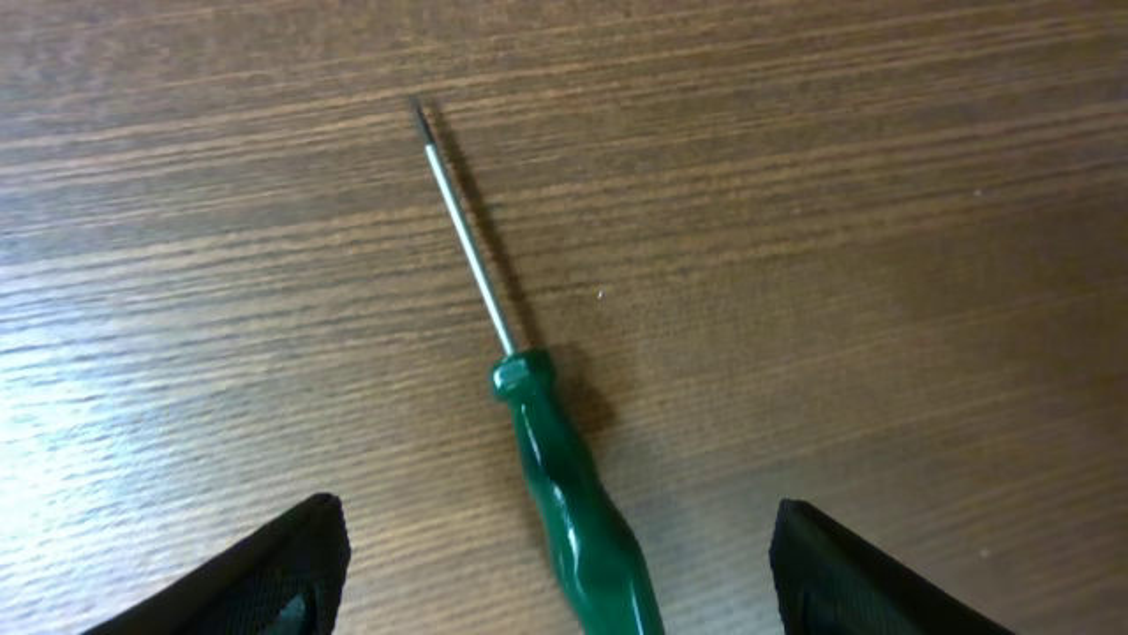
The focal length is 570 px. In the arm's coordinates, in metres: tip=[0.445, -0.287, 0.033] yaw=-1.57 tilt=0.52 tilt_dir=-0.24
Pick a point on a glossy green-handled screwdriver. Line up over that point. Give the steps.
Glossy green-handled screwdriver: pixel (593, 545)
Spot straight below the gripper: (539, 483)
Offset right in the picture ≈ 0.011 m
Offset up in the picture ≈ -0.012 m
Picture right, in the arm's axes = (cos(yaw), sin(yaw)) = (cos(-1.57), sin(-1.57)) = (0.001, -1.000)
Picture up, in the arm's axes = (-sin(yaw), cos(yaw)) = (1.000, 0.001)
Move = offset right × picture right + offset up × picture up = 0.011 × (0.001, -1.000) + (-0.012) × (1.000, 0.001) = (-0.012, -0.011) m
Goal = tip + move = (0.445, -0.287) + (-0.012, -0.011) = (0.433, -0.298) m
Length of the move = √((-0.012)² + (-0.011)²) = 0.016 m
Lined up before the move (within 0.02 m)? 0.016 < 0.02, so yes
